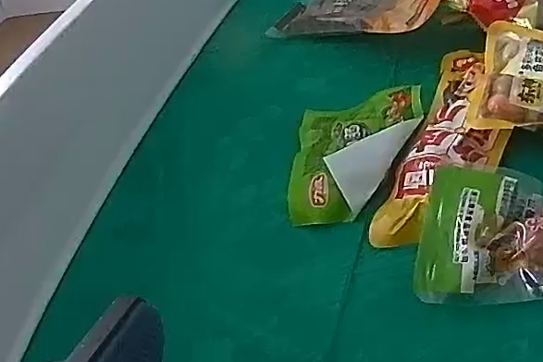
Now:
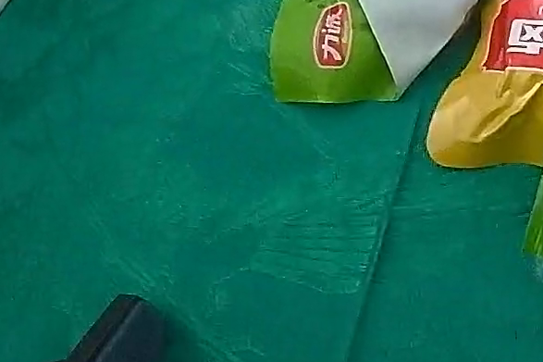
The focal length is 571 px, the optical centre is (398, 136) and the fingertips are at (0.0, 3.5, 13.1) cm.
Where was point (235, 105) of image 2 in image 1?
[269, 231]
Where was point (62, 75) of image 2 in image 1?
[163, 220]
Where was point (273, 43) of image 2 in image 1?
[288, 198]
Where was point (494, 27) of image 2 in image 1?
[399, 177]
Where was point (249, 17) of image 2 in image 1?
[273, 186]
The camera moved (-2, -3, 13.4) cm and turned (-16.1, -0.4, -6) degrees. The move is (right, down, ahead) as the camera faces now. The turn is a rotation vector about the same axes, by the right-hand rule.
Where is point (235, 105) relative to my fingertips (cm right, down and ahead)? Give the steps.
Match in image 1: (269, 231)
Lens distortion: too large to triangulate
Depth by eye: about 14.2 cm
Right of the camera = (x - centre x) * depth / focal length = (235 - 398) * 14.2 / 571 = -4.1 cm
Down from the camera = (y - centre y) * depth / focal length = (105 - 136) * 14.2 / 571 = -0.8 cm
From the fingertips = (right, down, depth) - fingertips = (-4.1, -0.8, 14.2) - (0.0, 3.5, 13.1) = (-4.1, -4.3, 1.1) cm
Between the fingers? no
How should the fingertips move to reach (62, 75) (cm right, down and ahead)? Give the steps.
Match in image 1: (163, 220)
Lens distortion: too large to triangulate
Depth by eye: about 15.0 cm
Right of the camera: about -10.1 cm
Down from the camera: about -1.8 cm
From the fingertips = (right, down, depth) - fingertips = (-10.1, -1.8, 15.0) - (0.0, 3.5, 13.1) = (-10.1, -5.3, 1.9) cm
Between the fingers? no
